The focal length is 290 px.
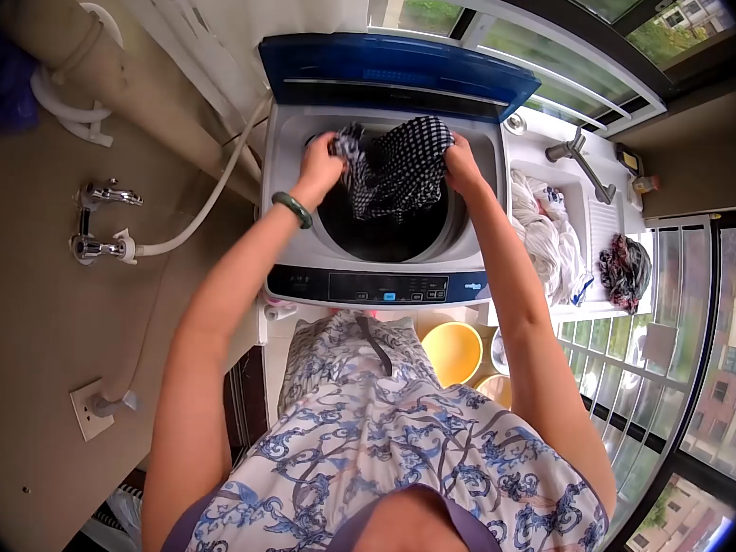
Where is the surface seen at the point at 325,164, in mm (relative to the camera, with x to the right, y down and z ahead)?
(-58, -152, 378)

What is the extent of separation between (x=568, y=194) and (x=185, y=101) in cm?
115.0

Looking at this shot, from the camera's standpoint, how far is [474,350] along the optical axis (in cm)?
136.0

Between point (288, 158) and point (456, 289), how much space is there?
1.459ft

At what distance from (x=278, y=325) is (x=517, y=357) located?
1.331 metres

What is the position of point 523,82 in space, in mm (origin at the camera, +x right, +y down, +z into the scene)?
(295, -358, 402)

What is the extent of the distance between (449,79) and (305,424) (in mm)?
611

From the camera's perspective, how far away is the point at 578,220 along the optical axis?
2.604ft

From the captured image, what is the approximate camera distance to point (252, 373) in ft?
4.609

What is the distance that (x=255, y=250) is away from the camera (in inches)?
13.24

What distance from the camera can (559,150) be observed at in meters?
0.650

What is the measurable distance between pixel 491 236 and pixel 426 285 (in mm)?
223

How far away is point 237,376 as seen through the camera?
142.6 cm

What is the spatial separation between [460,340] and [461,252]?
2.781 ft

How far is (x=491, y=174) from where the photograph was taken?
60.0 cm

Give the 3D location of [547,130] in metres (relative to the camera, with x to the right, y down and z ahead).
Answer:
(0.576, -0.457, 0.719)

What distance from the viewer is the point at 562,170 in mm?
739

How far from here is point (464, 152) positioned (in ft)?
1.369
